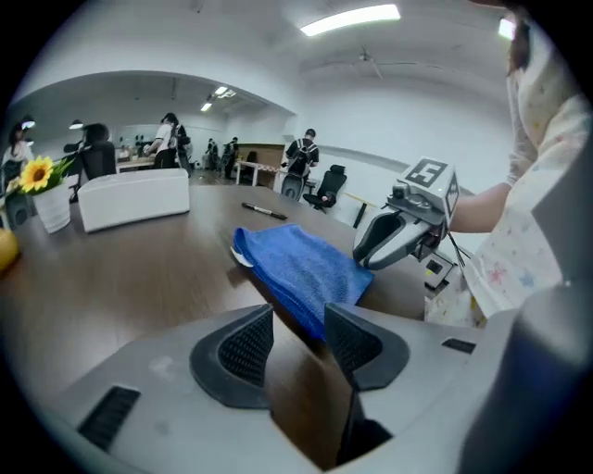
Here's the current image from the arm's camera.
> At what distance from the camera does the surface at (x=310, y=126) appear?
around 257.0 cm
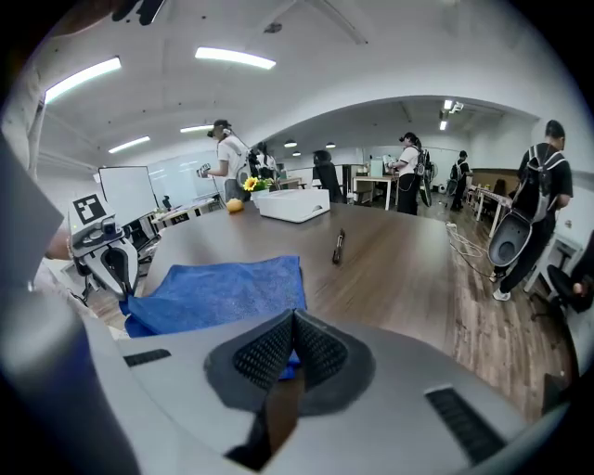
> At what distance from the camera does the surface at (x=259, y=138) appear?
around 371.3 cm
